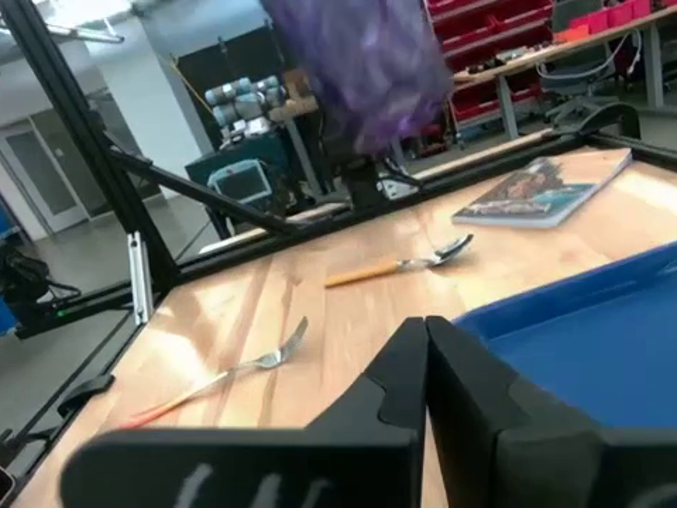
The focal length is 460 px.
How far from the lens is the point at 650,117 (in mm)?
3180

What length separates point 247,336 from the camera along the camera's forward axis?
1.710ft

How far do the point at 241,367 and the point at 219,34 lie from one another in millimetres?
4620

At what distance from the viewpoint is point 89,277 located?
339.7 centimetres

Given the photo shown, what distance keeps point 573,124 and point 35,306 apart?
93.3cm

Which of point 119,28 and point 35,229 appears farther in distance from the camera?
point 35,229

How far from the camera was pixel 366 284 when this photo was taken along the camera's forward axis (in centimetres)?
53.2

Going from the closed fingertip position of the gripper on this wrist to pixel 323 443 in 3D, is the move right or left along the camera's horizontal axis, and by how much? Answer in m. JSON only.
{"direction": "left", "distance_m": 0.021}

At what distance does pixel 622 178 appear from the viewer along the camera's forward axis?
54.2cm

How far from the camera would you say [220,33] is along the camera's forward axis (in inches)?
173.04

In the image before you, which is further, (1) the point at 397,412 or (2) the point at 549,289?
(2) the point at 549,289

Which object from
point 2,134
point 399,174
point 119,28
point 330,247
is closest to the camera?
point 330,247

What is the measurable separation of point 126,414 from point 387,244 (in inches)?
14.05

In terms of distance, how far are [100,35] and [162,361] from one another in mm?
4943

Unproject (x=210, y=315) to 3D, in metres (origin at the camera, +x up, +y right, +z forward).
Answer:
(-0.081, -0.166, 0.614)

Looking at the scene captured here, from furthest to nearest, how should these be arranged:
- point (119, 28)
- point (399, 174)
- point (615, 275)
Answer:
point (119, 28) > point (399, 174) > point (615, 275)

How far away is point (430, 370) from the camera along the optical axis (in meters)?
0.083

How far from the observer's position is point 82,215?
17.703 ft

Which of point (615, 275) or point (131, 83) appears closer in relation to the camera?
point (615, 275)

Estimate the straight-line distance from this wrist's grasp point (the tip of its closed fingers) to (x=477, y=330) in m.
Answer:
0.270

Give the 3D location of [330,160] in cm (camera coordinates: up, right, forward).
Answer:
(14.2, -1.0, 69.4)

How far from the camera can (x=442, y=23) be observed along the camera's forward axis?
3.659 m

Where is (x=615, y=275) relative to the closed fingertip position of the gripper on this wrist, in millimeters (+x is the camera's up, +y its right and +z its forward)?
(1, 203, 239)

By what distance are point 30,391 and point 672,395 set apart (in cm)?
333.6

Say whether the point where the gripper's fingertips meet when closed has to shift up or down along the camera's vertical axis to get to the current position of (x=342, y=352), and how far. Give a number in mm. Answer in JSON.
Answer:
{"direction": "down", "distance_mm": 72}

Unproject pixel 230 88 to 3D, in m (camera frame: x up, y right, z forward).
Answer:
(1.019, -0.657, 2.863)

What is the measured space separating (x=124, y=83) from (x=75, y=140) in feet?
15.001
